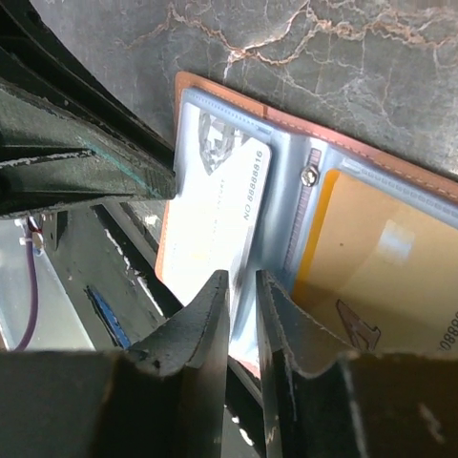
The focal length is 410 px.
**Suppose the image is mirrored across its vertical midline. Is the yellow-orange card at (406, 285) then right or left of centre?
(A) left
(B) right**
A

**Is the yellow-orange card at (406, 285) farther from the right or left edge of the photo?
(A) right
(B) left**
B

